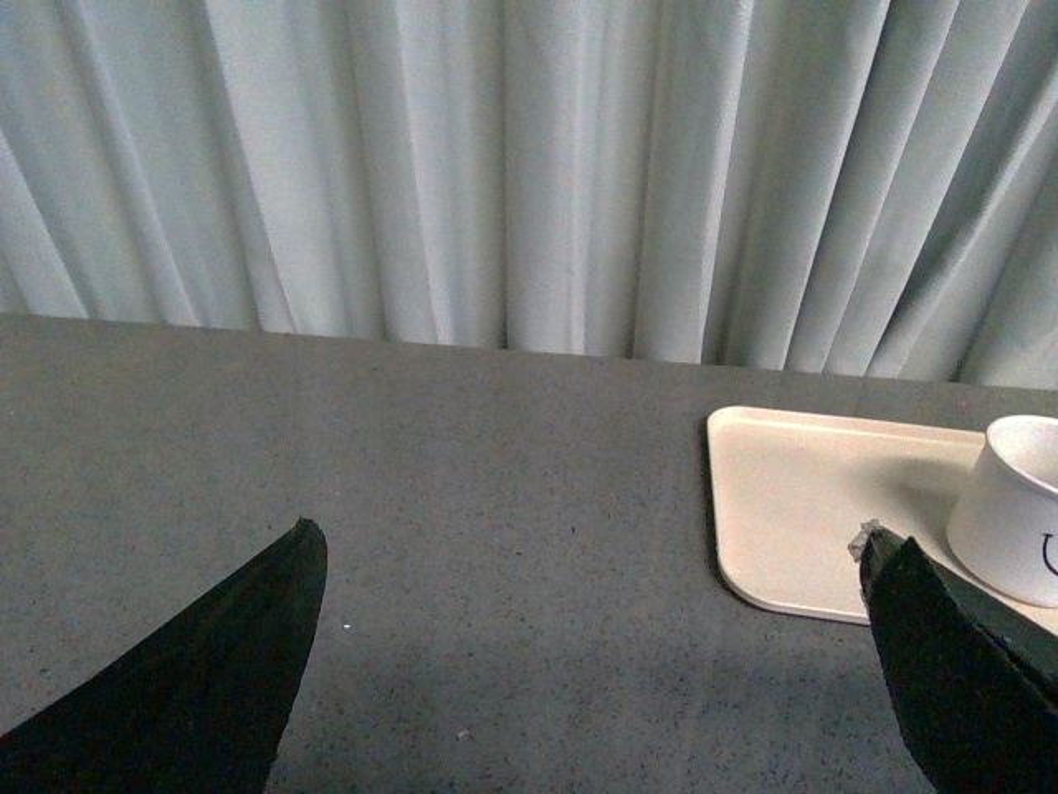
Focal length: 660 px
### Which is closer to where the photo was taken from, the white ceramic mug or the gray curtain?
white ceramic mug

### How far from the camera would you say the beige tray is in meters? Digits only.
0.498

